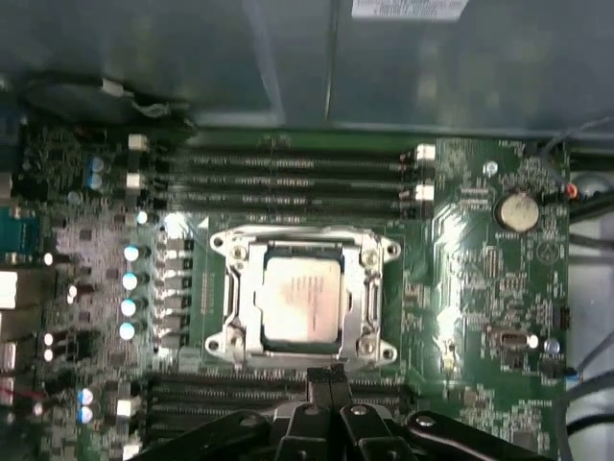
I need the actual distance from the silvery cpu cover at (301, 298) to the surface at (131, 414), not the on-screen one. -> ~10.2 centimeters
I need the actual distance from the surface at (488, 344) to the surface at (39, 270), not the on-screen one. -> ~24.1 centimeters
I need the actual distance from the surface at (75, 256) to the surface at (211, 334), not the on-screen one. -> ~8.7 centimeters
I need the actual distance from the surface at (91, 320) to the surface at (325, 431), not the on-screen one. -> ~16.6 centimeters
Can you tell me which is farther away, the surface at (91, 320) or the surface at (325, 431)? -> The surface at (91, 320)
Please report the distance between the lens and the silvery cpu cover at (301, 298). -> ~19.8 centimeters
